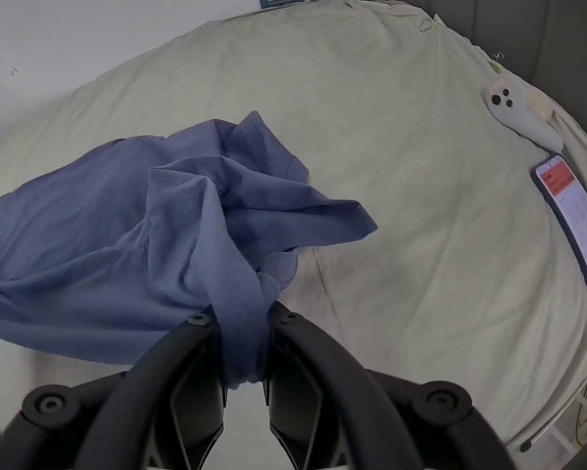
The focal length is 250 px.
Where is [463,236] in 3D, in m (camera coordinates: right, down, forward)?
(0.155, 0.007, 0.200)

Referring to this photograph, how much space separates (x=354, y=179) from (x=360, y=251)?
74mm

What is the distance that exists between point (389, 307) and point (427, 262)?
4.9 cm

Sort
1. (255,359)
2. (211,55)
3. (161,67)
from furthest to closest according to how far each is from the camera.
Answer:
(161,67) → (211,55) → (255,359)

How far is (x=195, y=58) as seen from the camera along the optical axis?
0.459 m

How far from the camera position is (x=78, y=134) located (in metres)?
0.379

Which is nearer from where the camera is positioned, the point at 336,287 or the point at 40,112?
the point at 336,287

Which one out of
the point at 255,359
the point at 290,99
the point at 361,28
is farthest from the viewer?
the point at 361,28

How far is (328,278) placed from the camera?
20.2cm

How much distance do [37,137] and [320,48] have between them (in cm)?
84.5

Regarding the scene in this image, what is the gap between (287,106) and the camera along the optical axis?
0.304m

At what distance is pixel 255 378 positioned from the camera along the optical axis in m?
0.099

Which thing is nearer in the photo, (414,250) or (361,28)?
(414,250)

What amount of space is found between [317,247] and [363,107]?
0.632ft

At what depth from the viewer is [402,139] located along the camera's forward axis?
10.00 inches

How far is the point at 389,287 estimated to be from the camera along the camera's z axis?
0.632 ft

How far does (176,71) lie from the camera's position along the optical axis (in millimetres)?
432

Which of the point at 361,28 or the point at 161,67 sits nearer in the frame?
the point at 361,28

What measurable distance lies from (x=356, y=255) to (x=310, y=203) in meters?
0.061

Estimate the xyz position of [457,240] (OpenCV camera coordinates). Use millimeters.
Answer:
(148, 10, 199)

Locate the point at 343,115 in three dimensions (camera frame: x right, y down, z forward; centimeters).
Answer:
(6.5, -14.3, 28.2)

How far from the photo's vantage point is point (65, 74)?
62.6cm

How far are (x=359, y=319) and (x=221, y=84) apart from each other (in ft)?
1.303
